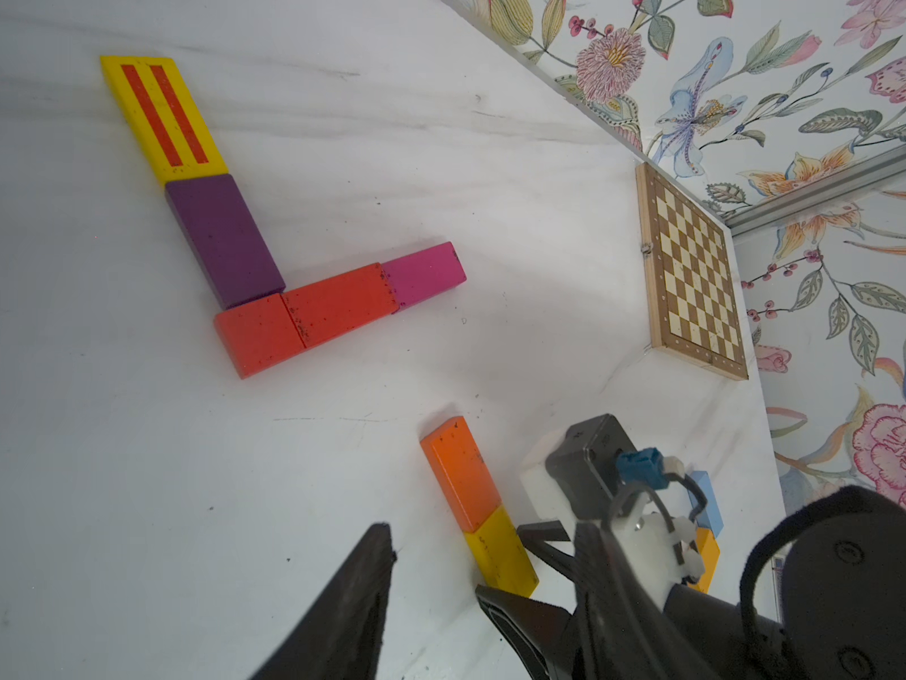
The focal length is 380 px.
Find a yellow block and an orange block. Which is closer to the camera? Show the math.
Yellow block: pixel (147, 86), depth ≈ 17.8 cm
Orange block: pixel (449, 447), depth ≈ 23.3 cm
Compare the depths: 17.8 < 23.3
Answer: yellow block
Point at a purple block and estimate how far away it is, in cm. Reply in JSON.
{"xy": [208, 204], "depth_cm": 18.3}
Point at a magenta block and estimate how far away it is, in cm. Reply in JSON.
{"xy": [427, 272], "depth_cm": 25.1}
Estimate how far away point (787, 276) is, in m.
0.70
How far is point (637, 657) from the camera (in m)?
0.06
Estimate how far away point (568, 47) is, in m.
0.44
